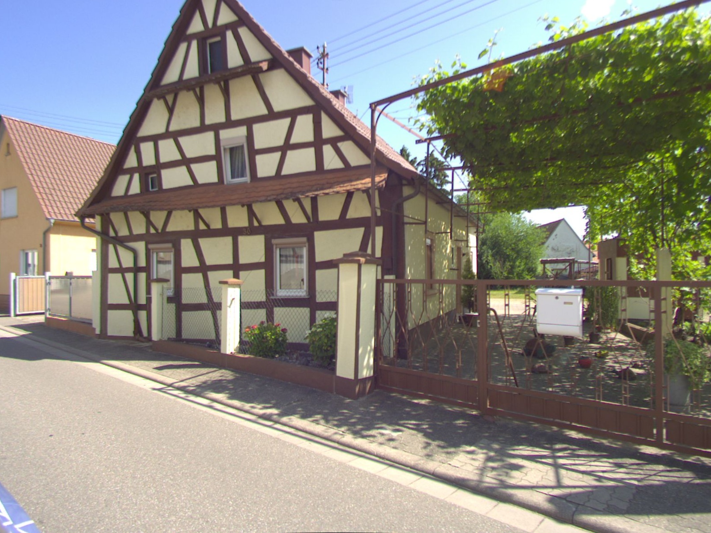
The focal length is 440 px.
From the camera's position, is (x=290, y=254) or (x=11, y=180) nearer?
(x=290, y=254)

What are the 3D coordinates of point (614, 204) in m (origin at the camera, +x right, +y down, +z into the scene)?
(7.57, -1.76, 13.25)

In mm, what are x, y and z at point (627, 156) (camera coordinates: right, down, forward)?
(4997, -1966, 8345)

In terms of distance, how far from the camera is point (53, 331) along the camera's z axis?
12.3 meters

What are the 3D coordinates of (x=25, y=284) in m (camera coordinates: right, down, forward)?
(-12.17, 0.62, 15.95)

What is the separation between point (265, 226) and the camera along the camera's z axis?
8547mm

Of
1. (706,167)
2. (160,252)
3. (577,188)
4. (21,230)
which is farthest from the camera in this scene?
(21,230)

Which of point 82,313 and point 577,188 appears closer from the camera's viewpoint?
point 82,313

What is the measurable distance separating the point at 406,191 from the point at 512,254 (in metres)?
47.6

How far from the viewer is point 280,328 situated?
27.5 feet

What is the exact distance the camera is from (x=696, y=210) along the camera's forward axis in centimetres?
703

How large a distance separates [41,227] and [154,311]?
11.4 meters

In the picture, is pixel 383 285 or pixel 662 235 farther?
pixel 662 235

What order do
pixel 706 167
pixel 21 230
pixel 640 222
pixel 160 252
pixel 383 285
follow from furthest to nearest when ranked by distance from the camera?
pixel 21 230 → pixel 640 222 → pixel 160 252 → pixel 706 167 → pixel 383 285

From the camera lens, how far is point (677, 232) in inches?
339

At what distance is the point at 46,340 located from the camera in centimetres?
1102

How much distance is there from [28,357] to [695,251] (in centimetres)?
1296

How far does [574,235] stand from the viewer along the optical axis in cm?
6583

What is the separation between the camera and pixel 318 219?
8.12 m

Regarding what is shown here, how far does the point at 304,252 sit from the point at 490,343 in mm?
4447

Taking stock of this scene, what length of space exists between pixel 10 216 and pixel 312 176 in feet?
58.6

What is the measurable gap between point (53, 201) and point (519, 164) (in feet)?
57.6

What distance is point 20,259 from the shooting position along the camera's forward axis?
59.2 feet
